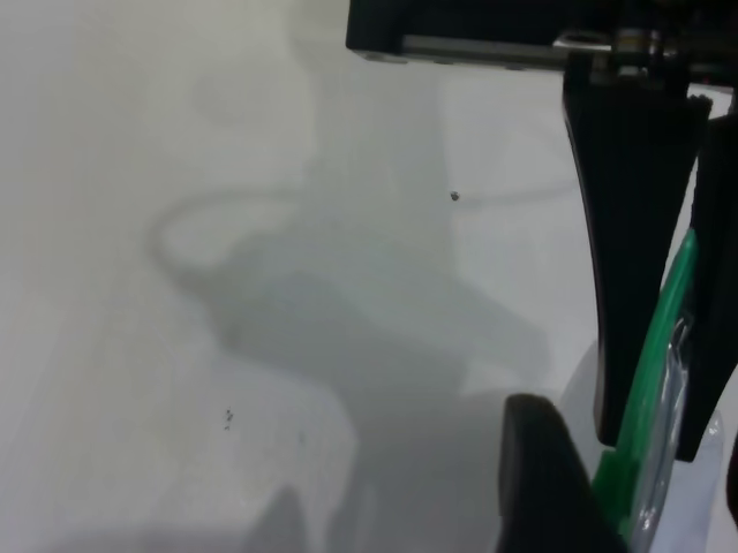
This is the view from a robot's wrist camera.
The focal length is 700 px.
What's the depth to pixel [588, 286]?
31.0 centimeters
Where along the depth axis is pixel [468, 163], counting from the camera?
31.4 centimeters
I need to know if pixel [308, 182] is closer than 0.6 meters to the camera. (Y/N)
Y
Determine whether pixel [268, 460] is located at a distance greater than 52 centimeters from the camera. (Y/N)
N
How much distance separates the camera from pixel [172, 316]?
25.8 centimeters
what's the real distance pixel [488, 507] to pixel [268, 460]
17.2 centimeters
